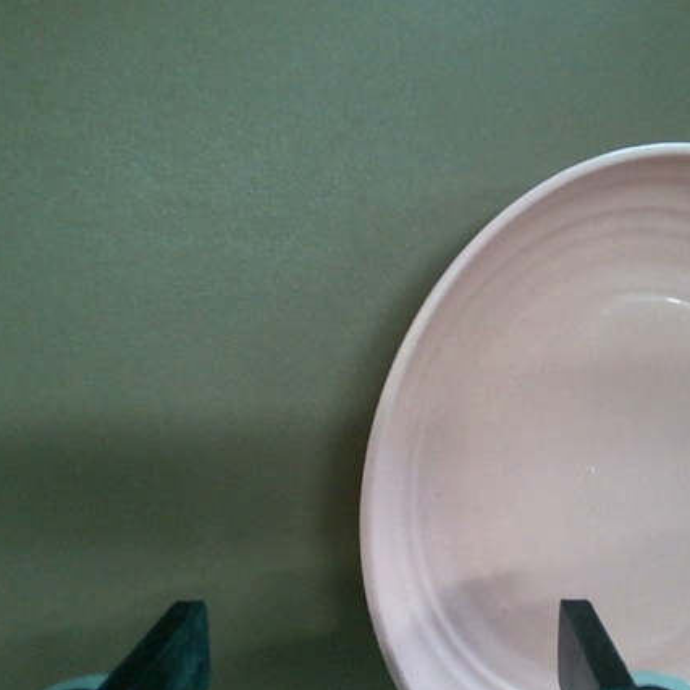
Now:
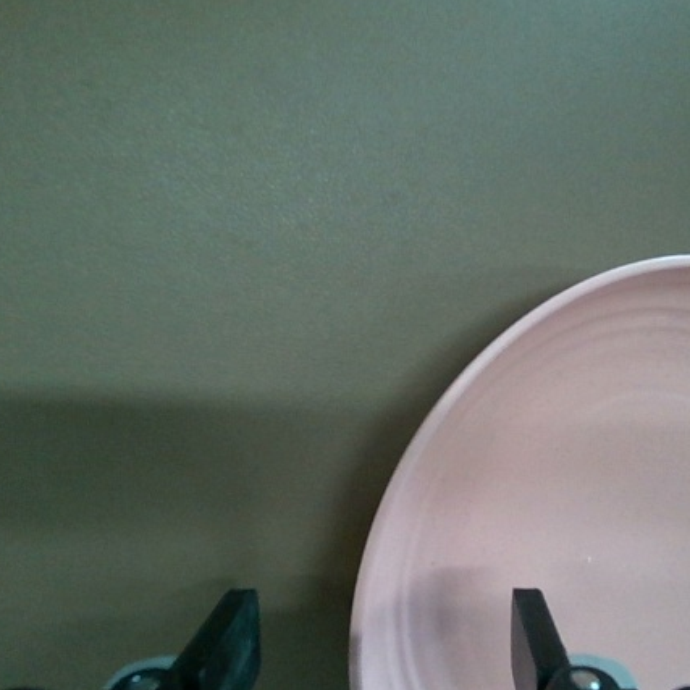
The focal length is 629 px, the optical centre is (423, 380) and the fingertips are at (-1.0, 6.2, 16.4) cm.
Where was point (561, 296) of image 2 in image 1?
[510, 209]
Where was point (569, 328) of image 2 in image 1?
[529, 244]
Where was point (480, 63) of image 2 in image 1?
out of view
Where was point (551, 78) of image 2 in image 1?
out of view
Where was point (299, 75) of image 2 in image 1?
[224, 28]
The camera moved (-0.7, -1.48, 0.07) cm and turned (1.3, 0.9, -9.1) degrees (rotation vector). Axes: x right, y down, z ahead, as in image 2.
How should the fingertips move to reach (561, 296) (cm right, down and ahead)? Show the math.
In image 1: (510, 209)
Lens distortion: small
Without the rotation = (510, 209) rotated by (-1.3, -0.9, 9.1) degrees = (524, 240)
Disparity in y = 240 - 296 = -56 px
Pixels from centre = 240 - 380 = -140 px
Depth = (focal length × move down - pixels from centre × move ahead) / disparity = (629 × (-1.48) - (-140) × 0.07) / (-56) = (-930.92 - (-9.8)) / (-56) = -921.12 / (-56) = 16.4 cm
Right of the camera = (x - centre x) × depth / focal length = (561 - 423) × 16.4 / 629 = 3.6 cm
Down from the camera = (y - centre y) × depth / focal length = (296 - 380) × 16.4 / 629 = -2.2 cm
From the fingertips = (right, down, depth) - fingertips = (3.6, -2.2, 16.4) - (-1.0, 6.2, 16.4) = (4.6, -8.4, 0.0) cm
Between the fingers? no
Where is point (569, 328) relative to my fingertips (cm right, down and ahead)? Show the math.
In image 1: (529, 244)
Lens distortion: small
Without the rotation = (529, 244) rotated by (-1.3, -0.9, 9.1) degrees = (537, 277)
Disparity in y = 277 - 328 = -51 px
Pixels from centre = 277 - 380 = -103 px
Depth = (focal length × move down - pixels from centre × move ahead) / disparity = (629 × (-1.48) - (-103) × 0.07) / (-51) = (-930.92 - (-7.21)) / (-51) = -923.71 / (-51) = 18.1 cm
Right of the camera = (x - centre x) × depth / focal length = (569 - 423) × 18.1 / 629 = 4.2 cm
Down from the camera = (y - centre y) × depth / focal length = (328 - 380) × 18.1 / 629 = -1.5 cm
From the fingertips = (right, down, depth) - fingertips = (4.2, -1.5, 18.1) - (-1.0, 6.2, 16.4) = (5.2, -7.7, 1.7) cm
Between the fingers? no
